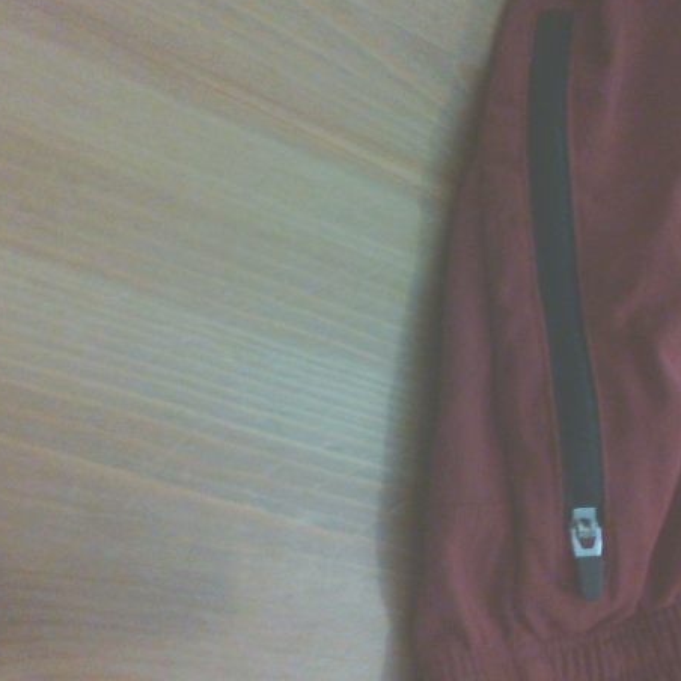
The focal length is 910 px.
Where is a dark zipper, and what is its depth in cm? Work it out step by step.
Location: (549, 175)
Opposite edges: (545, 12), (583, 596)
Span in pixels = sqrt((583 - 545)**2 + (596 - 12)**2) = 585 px
Physical span ~ 15.6 cm
Depth = focal length * physical span / span in pixels = 910 * 15.6 / 585 = 24.3 cm
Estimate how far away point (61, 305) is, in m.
0.19
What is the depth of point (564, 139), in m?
0.24
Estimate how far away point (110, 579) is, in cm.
18.4
